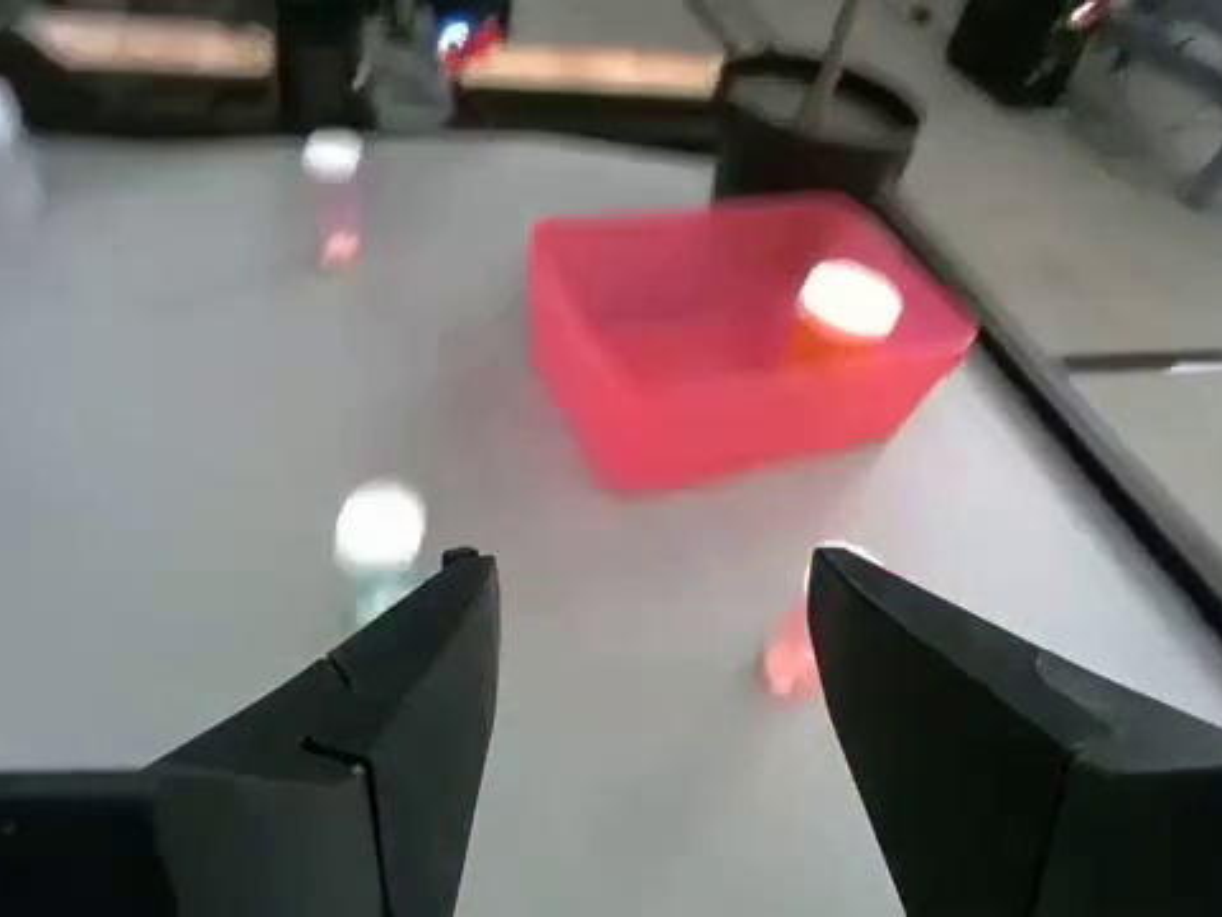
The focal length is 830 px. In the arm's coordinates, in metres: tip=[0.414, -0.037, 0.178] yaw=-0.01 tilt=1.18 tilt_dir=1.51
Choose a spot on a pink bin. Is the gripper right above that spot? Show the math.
Pink bin: pixel (706, 284)
Going straight down, the gripper lands: below the picture
Offset right in the picture ≈ 0.064 m
Offset up in the picture ≈ 0.310 m
Picture right, in the arm's axes = (cos(yaw), sin(yaw)) = (cos(-0.01), sin(-0.01)) = (1.000, -0.010)
Picture up, in the arm's axes = (-sin(yaw), cos(yaw)) = (0.010, 1.000)
Move = offset right × picture right + offset up × picture up = 0.064 × (1.000, -0.010) + 0.310 × (0.010, 1.000) = (0.067, 0.309) m
Target = tip + move = (0.414, -0.037) + (0.067, 0.309) = (0.481, 0.272) m
Distance to move = √(0.067² + 0.309²) = 0.316 m
Lined up (within 0.02 m)? 0.316 ≥ 0.02, so no
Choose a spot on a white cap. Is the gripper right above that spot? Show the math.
White cap: pixel (846, 294)
Going straight down, the gripper lands: below the picture
Offset right in the picture ≈ 0.116 m
Offset up in the picture ≈ 0.255 m
Picture right, in the arm's axes = (cos(yaw), sin(yaw)) = (cos(-0.01), sin(-0.01)) = (1.000, -0.010)
Picture up, in the arm's axes = (-sin(yaw), cos(yaw)) = (0.010, 1.000)
Move = offset right × picture right + offset up × picture up = 0.116 × (1.000, -0.010) + 0.255 × (0.010, 1.000) = (0.119, 0.254) m
Target = tip + move = (0.414, -0.037) + (0.119, 0.254) = (0.533, 0.217) m
Distance to move = √(0.119² + 0.254²) = 0.280 m
Lined up (within 0.02 m)? 0.280 ≥ 0.02, so no
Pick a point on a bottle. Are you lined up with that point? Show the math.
Bottle: pixel (332, 156)
Going straight down, the gripper lands: below the picture
Offset right in the picture ≈ -0.131 m
Offset up in the picture ≈ 0.333 m
Picture right, in the arm's axes = (cos(yaw), sin(yaw)) = (cos(-0.01), sin(-0.01)) = (1.000, -0.010)
Picture up, in the arm's axes = (-sin(yaw), cos(yaw)) = (0.010, 1.000)
Move = offset right × picture right + offset up × picture up = -0.131 × (1.000, -0.010) + 0.333 × (0.010, 1.000) = (-0.128, 0.334) m
Target = tip + move = (0.414, -0.037) + (-0.128, 0.334) = (0.286, 0.297) m
Distance to move = √((-0.128)² + 0.334²) = 0.358 m
Lined up (within 0.02 m)? 0.358 ≥ 0.02, so no
